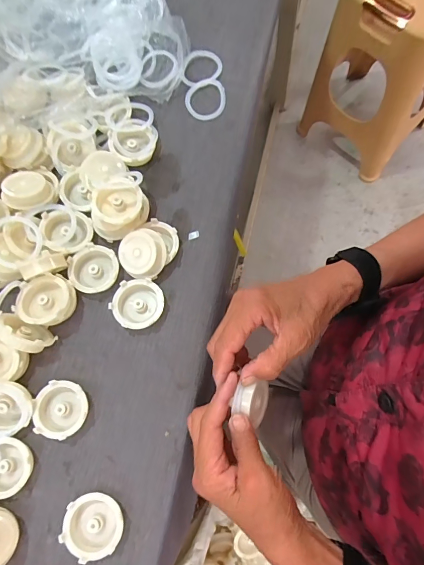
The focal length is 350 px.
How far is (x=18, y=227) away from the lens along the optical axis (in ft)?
1.436

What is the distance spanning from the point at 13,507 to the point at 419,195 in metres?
1.381

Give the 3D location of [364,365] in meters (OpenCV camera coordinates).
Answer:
(0.129, 0.070, 0.280)

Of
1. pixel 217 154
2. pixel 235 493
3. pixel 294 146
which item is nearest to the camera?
pixel 235 493

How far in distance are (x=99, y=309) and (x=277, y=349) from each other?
0.778ft

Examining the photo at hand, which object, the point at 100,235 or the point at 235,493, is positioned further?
the point at 100,235

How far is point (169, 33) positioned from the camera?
19.94 inches

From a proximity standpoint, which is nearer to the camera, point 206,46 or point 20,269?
point 20,269

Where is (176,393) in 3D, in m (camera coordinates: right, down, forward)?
(-0.039, 0.123, 0.375)

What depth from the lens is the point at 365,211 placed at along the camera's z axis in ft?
4.034

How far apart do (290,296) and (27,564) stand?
374mm

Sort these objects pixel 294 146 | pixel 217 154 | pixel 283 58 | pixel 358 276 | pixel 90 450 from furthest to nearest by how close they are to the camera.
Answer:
1. pixel 294 146
2. pixel 283 58
3. pixel 217 154
4. pixel 90 450
5. pixel 358 276

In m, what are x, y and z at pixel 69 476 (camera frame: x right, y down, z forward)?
(-0.151, 0.207, 0.363)

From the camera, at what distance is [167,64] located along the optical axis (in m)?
0.533

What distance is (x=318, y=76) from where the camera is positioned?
1.126m

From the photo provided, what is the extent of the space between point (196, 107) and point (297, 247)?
784 mm

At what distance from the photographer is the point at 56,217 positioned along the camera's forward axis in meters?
0.451

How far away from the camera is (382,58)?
3.075ft

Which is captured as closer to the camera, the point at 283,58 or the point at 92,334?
the point at 92,334

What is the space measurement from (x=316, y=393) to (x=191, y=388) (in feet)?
0.493

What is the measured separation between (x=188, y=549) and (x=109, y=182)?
497 mm

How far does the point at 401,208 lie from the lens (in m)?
1.213

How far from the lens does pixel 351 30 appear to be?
95.7cm
